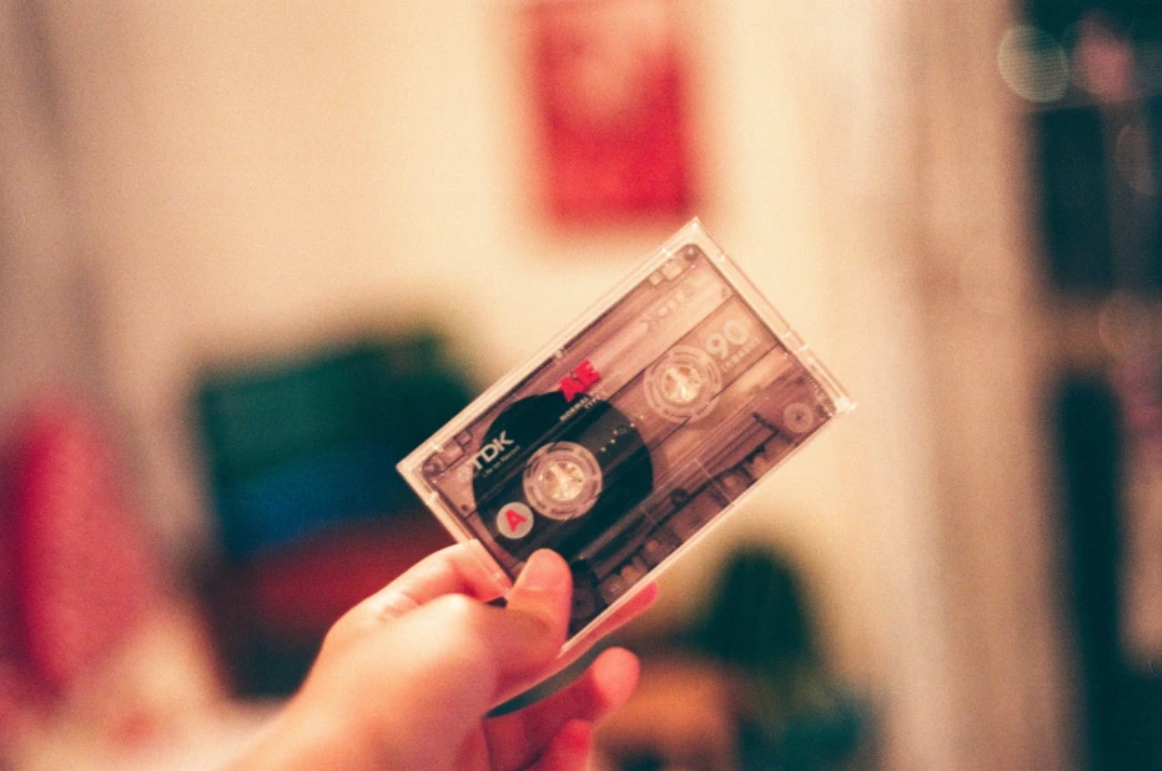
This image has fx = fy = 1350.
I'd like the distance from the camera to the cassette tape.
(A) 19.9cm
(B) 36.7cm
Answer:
B
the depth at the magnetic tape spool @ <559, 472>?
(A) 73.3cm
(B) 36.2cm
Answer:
B
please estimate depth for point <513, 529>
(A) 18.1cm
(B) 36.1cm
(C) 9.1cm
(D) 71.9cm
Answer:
B
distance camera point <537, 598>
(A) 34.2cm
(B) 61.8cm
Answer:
A
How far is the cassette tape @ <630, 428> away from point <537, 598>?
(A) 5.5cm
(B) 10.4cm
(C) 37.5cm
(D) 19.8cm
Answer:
A
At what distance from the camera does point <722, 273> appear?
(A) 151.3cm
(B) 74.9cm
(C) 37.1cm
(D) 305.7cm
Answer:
C
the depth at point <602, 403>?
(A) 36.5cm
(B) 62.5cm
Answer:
A
